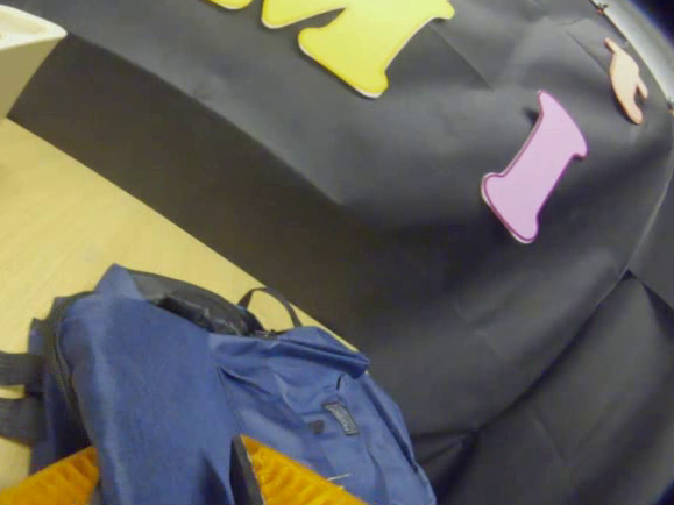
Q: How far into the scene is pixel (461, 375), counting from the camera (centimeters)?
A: 71 cm
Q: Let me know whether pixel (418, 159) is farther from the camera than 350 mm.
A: yep
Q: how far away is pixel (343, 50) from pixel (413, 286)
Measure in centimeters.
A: 43 cm
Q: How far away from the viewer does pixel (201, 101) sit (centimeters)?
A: 48 cm
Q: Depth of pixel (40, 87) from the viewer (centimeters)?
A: 41 cm
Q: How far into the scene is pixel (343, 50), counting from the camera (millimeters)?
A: 509 mm
